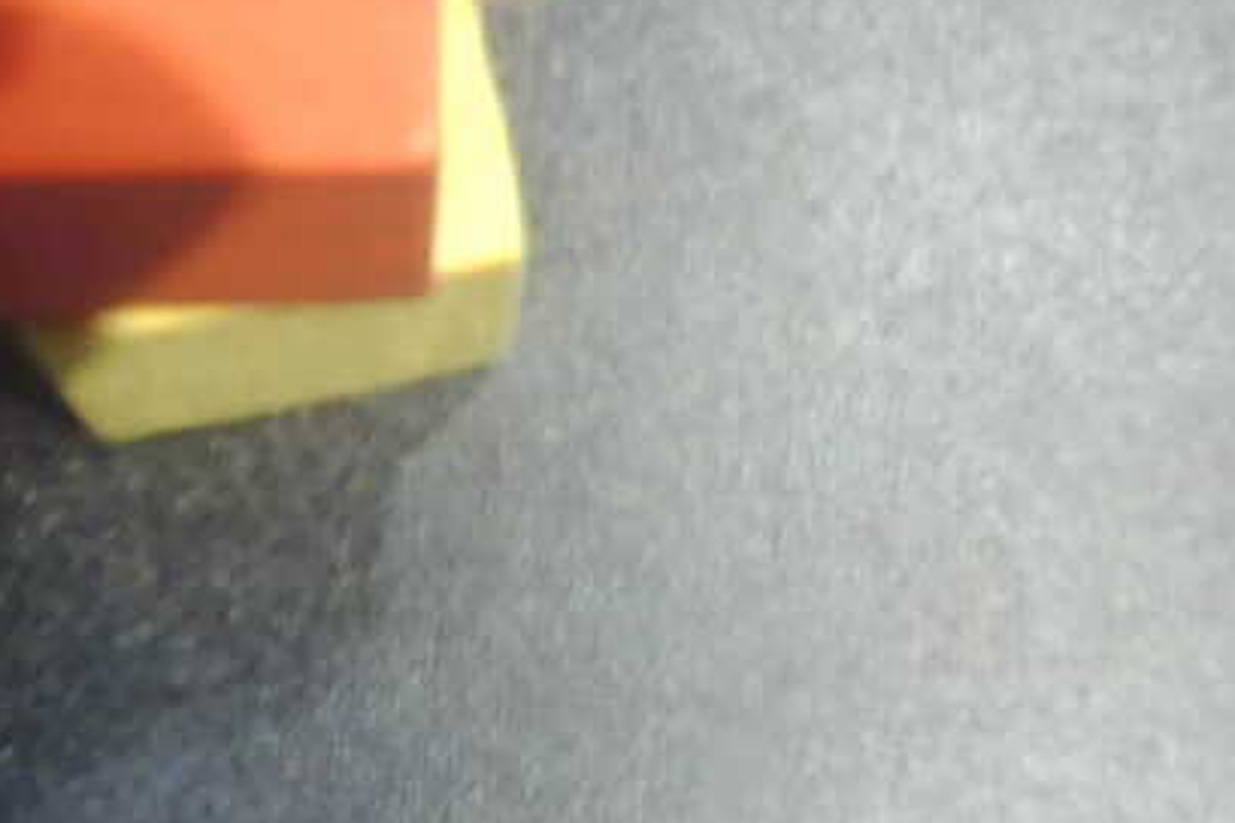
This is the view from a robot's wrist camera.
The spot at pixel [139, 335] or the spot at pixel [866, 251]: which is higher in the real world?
spot at pixel [139, 335]
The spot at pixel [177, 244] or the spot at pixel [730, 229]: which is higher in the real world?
spot at pixel [177, 244]
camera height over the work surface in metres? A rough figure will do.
0.14
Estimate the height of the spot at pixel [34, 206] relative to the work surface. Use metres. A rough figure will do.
0.05
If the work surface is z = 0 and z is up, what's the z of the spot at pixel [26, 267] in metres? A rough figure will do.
0.04
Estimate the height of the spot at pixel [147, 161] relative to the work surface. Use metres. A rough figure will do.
0.05
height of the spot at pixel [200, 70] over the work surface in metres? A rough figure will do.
0.06
